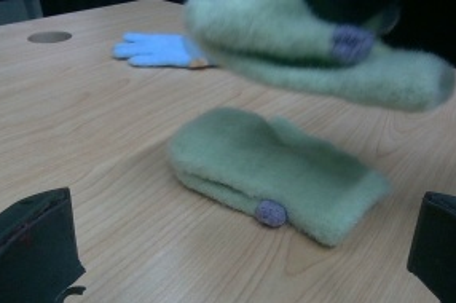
(1) Which sits further from the lens, the blue glove or the face mitten located at <273, 171>?
Solution: The blue glove
(2) How long is the face mitten located at <273, 171> at its longest point? Roughly is fine.
Solution: 11 centimeters
(3) Report the depth value at the purple bobble located at <270, 211>. Roughly is fine.
Solution: 17 centimeters
